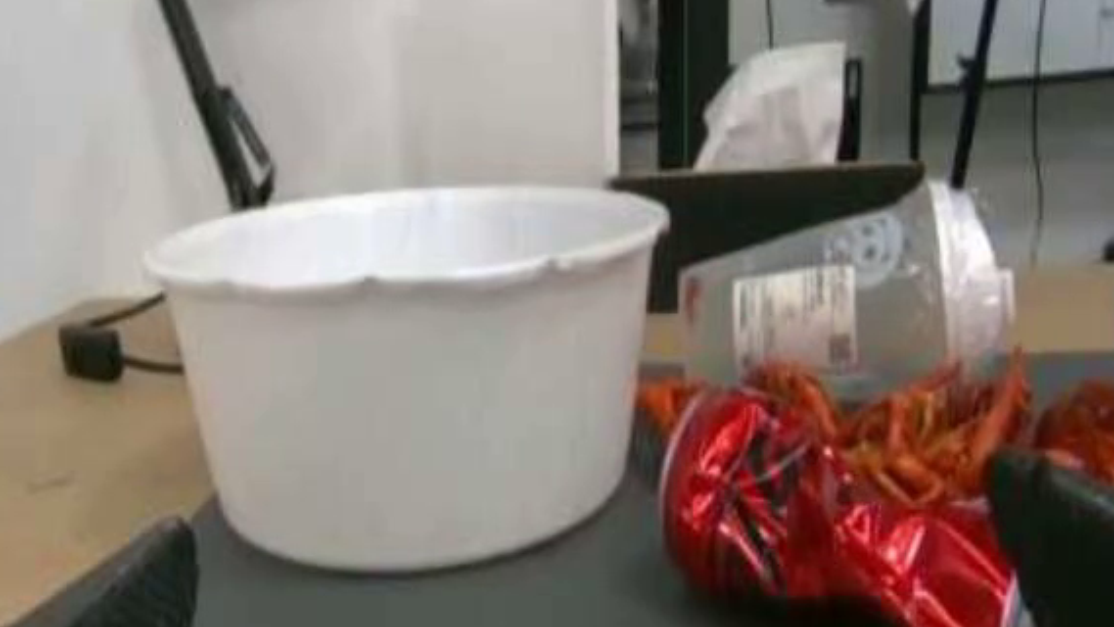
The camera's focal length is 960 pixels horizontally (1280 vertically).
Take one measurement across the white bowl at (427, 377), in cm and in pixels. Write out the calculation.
Physical size ≈ 17.7 cm
Edge pixels: (194, 400), (638, 358)
Size in the image = √((638 − 194)² + (400 − 358)²) = 446 px
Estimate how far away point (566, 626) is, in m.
0.323
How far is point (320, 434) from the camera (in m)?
0.343
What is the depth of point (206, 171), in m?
0.843
